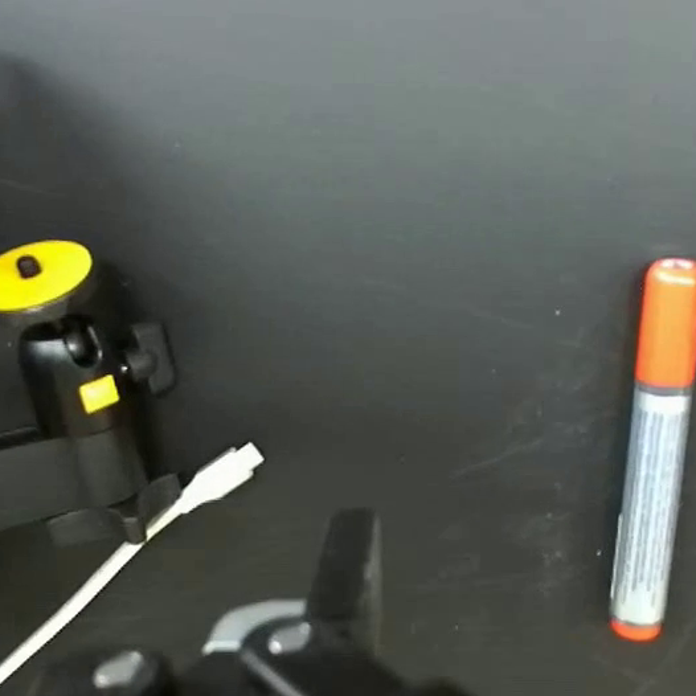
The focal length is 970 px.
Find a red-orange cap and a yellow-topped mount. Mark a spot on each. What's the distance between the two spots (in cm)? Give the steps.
Red-orange cap: at (674, 295), depth ≈ 28.6 cm
Yellow-topped mount: at (27, 282), depth ≈ 27.3 cm
Gap across the image ≈ 18.5 cm
Depth gap = 28.6 - 27.3 = 1.3 cm
Distance = sqrt(gap across the image^2 + depth gap^2) = sqrt(18.5^2 + 1.3^2) = 18.5 cm
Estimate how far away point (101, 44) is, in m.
0.283
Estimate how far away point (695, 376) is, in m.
0.313
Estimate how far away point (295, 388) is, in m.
0.322
